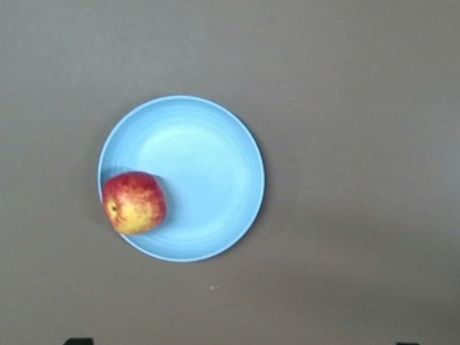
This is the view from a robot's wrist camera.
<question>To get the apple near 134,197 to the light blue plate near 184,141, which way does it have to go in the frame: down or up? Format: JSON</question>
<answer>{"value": "up"}</answer>
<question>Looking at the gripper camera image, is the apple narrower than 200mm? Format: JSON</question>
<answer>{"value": true}</answer>
